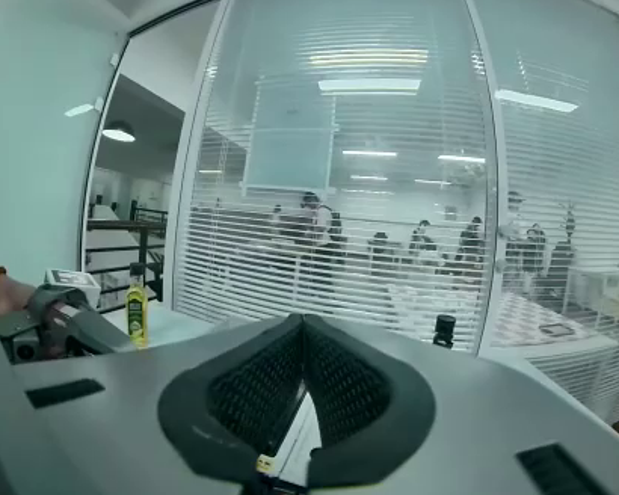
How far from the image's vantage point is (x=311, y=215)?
70.2 centimetres

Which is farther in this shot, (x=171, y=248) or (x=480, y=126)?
(x=171, y=248)

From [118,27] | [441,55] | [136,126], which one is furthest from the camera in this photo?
[136,126]

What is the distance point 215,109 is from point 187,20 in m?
0.886

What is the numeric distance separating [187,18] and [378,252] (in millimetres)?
1650

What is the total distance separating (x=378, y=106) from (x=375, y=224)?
37.2cm

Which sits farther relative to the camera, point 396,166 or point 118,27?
point 118,27

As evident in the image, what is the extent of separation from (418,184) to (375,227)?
179mm

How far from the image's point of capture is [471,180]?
56.7 cm

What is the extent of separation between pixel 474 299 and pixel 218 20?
4.937 feet

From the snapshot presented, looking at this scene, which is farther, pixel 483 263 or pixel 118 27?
pixel 118 27

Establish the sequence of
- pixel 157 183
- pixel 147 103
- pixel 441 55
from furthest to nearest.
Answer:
1. pixel 157 183
2. pixel 147 103
3. pixel 441 55

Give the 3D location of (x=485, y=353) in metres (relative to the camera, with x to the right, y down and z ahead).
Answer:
(0.511, 0.333, 0.574)

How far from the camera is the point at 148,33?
2.944 feet

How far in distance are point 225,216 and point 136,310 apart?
42.4 cm

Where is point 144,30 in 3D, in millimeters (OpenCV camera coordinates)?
(-1098, -1359, 857)

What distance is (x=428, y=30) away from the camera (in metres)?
0.524

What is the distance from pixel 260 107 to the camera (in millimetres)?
705

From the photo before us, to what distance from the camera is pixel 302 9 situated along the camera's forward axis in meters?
0.614

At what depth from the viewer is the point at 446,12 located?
491 mm

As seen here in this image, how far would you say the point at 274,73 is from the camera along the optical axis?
67.6 cm

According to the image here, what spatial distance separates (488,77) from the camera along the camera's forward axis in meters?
0.497

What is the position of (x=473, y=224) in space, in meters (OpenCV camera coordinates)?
(0.470, -0.050, 0.579)
